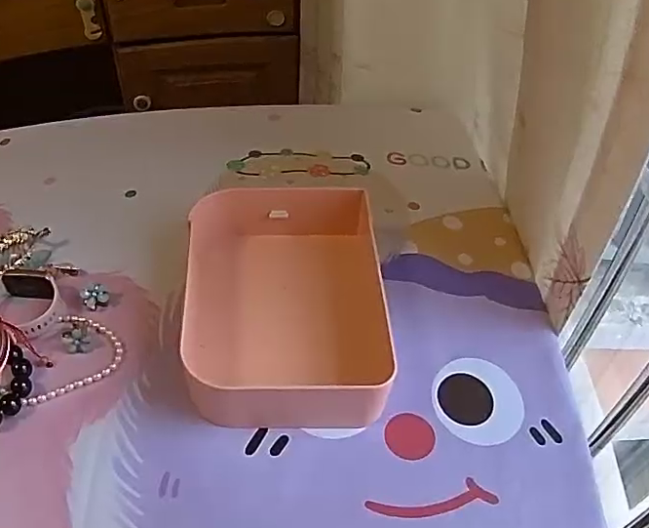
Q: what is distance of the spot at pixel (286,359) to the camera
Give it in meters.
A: About 0.394 m
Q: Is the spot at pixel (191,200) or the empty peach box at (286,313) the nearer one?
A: The empty peach box at (286,313)
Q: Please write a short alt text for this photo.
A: An open, empty container sits on a colourful cartoon-print table cover beside some jewellery.
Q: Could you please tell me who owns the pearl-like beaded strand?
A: I can't tell from the photo.
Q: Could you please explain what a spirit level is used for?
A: A spirit level is used to check whether a surface is perfectly horizontal or vertical.
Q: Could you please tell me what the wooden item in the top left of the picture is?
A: Wooden furniture with drawers
